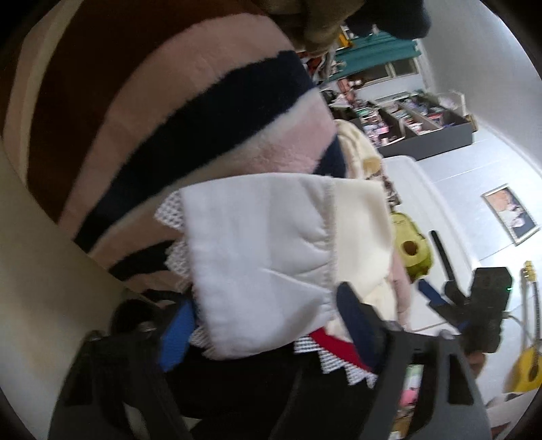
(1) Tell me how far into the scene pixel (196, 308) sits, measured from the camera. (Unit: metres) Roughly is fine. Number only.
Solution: 0.10
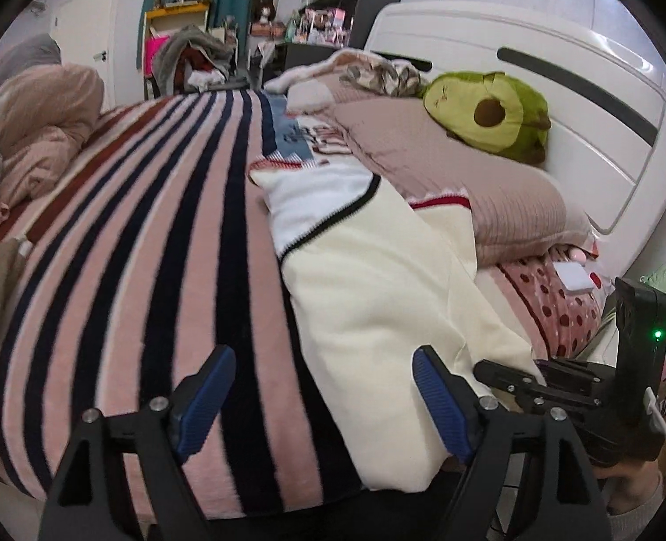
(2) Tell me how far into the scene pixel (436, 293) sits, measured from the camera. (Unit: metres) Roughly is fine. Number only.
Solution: 0.19
